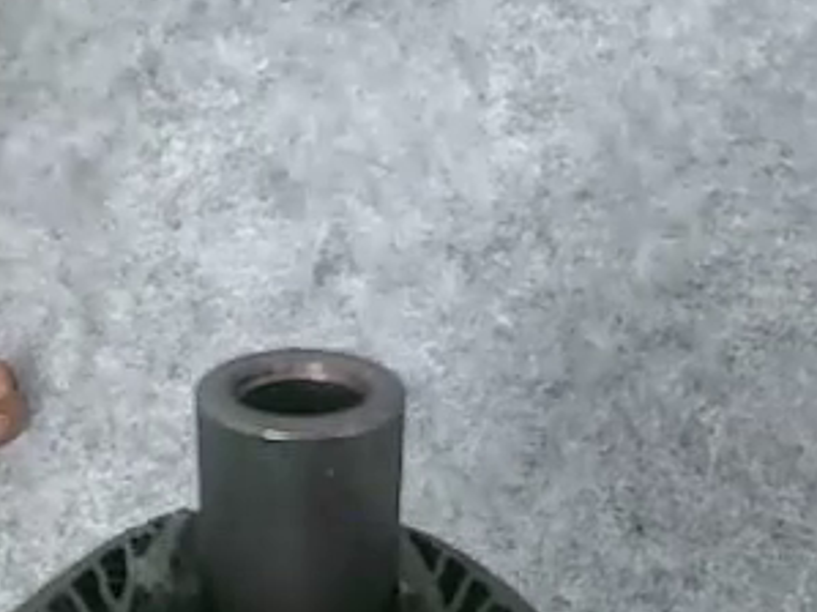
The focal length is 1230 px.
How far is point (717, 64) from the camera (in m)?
0.265
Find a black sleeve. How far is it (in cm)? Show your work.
Position in the image: (299, 504)
Opposite edges: (198, 557), (400, 557)
Size in the image = 400 - 198 = 202 px
Physical size: about 1.8 cm
Depth = focal length * physical size / size in the image = 1230 * 1.8 / 202 = 11.0 cm
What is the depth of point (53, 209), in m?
0.279
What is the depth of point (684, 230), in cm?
25.1
